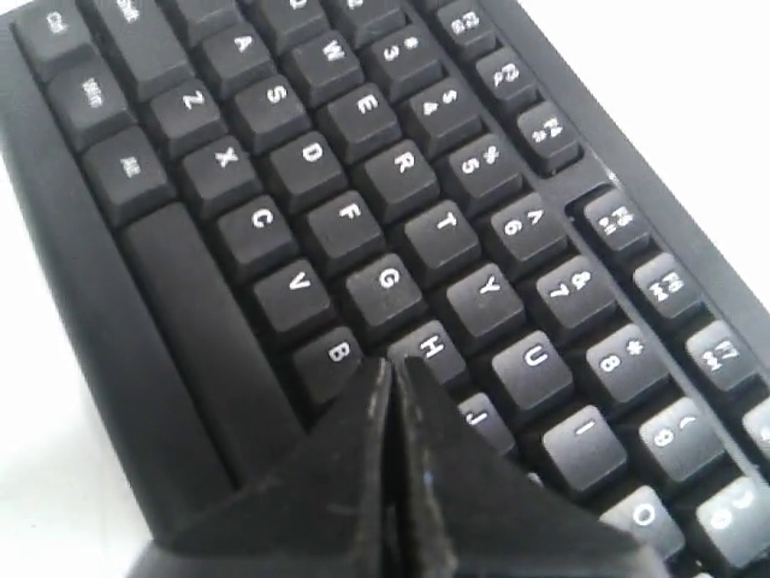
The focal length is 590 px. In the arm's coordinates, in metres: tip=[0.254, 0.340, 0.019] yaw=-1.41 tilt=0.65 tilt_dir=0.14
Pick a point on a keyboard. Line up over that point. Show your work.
Keyboard: pixel (303, 187)
Where the gripper would land: (389, 433)
Offset right in the image ≈ -0.022 m
Offset up in the image ≈ 0.057 m
Image right, in the arm's axes = (cos(yaw), sin(yaw)) = (cos(-1.41), sin(-1.41)) = (0.160, -0.987)
Image up, in the arm's axes = (-sin(yaw), cos(yaw)) = (0.987, 0.160)
Move = offset right · image right + offset up · image up = -0.022 · (0.160, -0.987) + 0.057 · (0.987, 0.160) = (0.053, 0.031) m
Target = tip + move = (0.254, 0.340) + (0.053, 0.031) = (0.307, 0.371) m
Distance to move = √(0.053² + 0.031²) = 0.061 m
Already lined up (within 0.02 m)? 0.061 ≥ 0.02, so no
